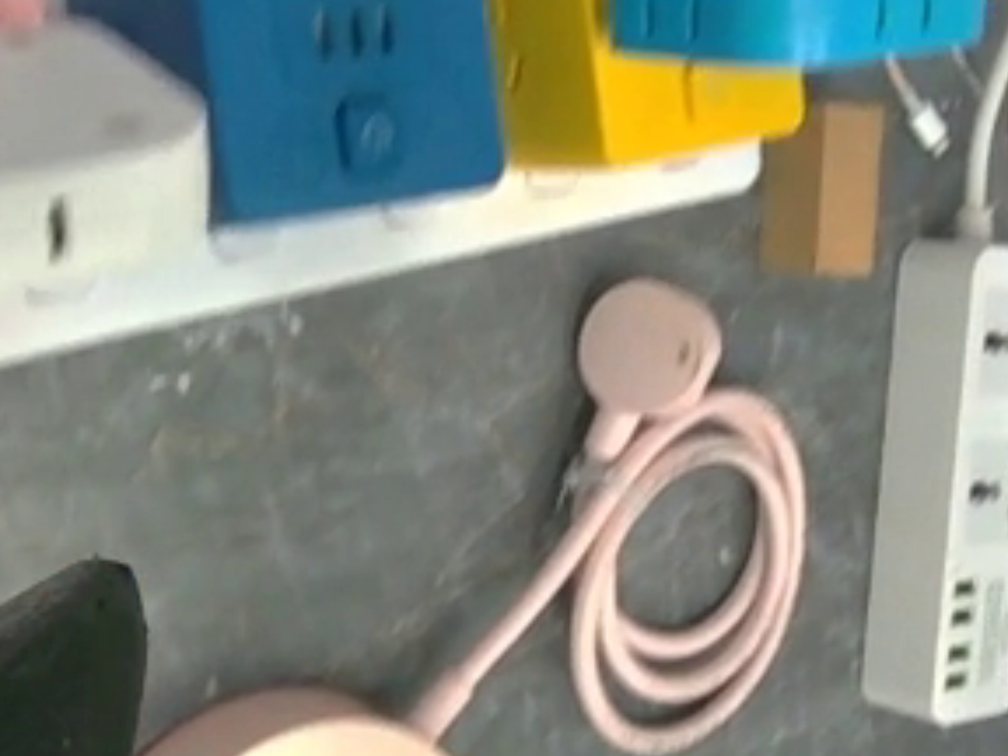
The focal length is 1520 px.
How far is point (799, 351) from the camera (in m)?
0.480
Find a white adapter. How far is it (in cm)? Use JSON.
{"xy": [953, 481], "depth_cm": 48.8}
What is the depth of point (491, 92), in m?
0.289
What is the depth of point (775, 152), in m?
0.457
